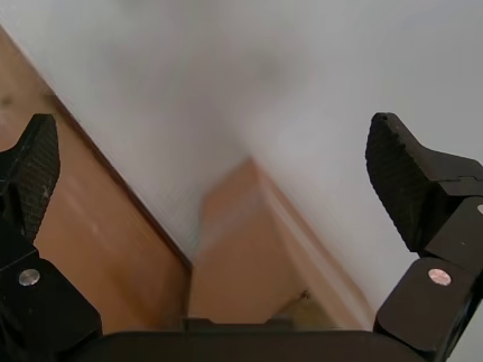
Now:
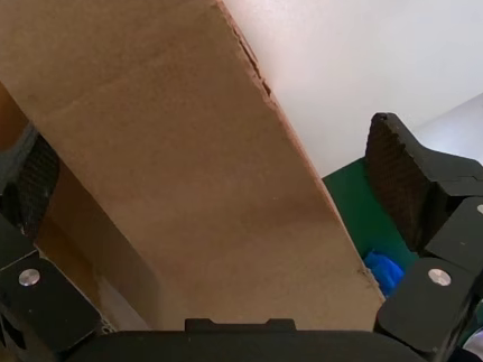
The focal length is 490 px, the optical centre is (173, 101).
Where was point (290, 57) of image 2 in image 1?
[384, 277]
